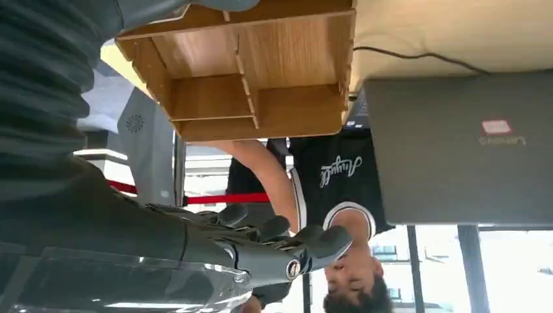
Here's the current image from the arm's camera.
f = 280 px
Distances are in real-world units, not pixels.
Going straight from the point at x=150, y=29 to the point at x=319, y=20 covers 15.0cm.
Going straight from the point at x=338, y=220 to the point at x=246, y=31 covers 83.3cm.
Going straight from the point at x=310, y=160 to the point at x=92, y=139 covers 313.1cm.
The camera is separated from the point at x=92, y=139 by 322.7cm.
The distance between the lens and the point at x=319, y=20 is 26.7cm.
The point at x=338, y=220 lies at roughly 99.3cm from the camera.
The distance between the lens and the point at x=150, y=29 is 23.0cm.
